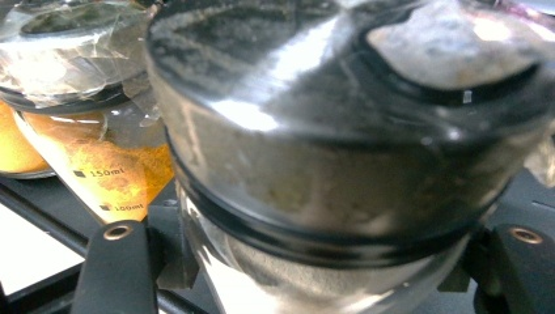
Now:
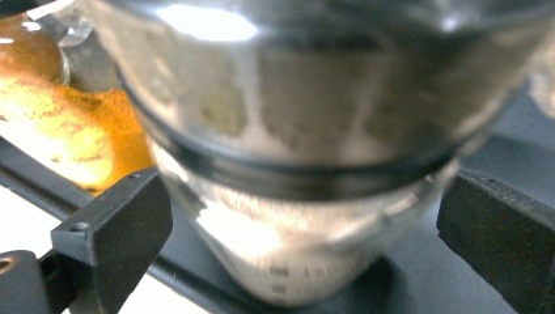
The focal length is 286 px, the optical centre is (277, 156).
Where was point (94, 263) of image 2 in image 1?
on the gripper
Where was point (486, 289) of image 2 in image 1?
out of view
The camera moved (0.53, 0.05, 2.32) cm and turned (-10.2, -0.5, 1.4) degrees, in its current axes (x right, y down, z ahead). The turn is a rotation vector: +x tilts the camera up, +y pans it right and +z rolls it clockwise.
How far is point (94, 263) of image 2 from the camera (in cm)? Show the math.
Same point in image 1: it moves with the camera, so can't triangulate
Depth by eye ≈ 5.7 cm
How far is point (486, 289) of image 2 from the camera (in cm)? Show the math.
Same point in image 1: out of view, so can't triangulate
Depth by eye ≈ 9.2 cm
